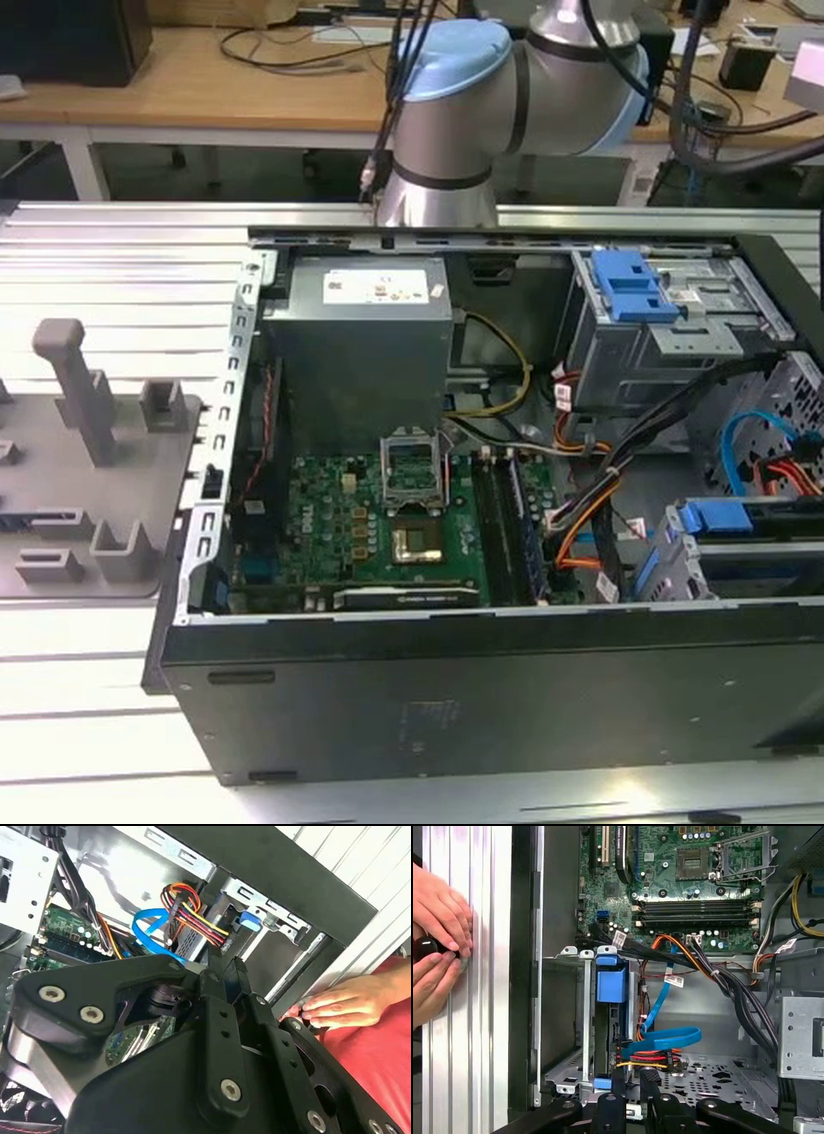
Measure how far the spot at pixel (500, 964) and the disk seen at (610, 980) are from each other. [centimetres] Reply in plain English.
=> I get 27.2 centimetres.
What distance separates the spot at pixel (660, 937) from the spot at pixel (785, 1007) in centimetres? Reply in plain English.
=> About 16.5 centimetres.
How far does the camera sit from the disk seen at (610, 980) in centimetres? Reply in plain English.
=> 21.7 centimetres.
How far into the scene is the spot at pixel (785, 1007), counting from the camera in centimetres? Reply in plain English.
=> Roughly 18.8 centimetres.
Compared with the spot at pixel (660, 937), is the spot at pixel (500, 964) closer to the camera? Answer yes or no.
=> no
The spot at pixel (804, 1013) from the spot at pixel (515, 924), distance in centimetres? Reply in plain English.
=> I'd say 23.8 centimetres.
